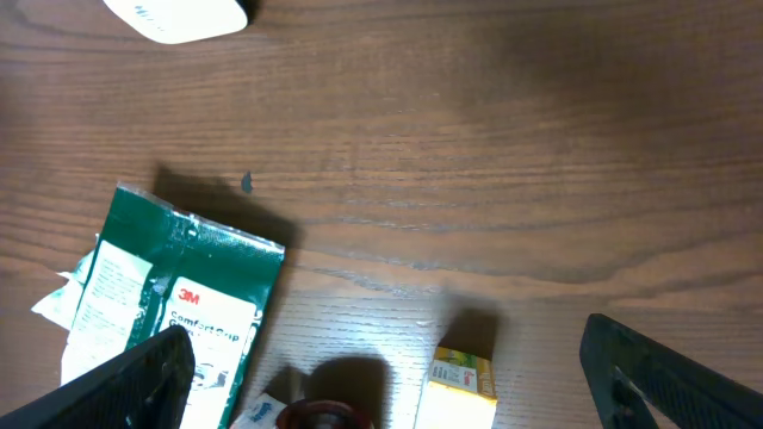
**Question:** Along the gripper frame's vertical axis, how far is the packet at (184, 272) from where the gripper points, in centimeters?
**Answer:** down by 7.7cm

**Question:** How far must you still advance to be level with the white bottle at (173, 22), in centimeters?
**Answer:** 24.1cm

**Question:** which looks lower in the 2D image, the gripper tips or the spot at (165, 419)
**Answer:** the spot at (165, 419)

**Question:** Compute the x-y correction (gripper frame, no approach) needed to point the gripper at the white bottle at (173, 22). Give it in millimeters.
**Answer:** left by 152mm, up by 82mm

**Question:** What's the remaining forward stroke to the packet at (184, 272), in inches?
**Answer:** 6.0in

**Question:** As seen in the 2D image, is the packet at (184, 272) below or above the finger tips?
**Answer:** above

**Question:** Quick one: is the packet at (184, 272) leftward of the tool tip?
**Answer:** yes

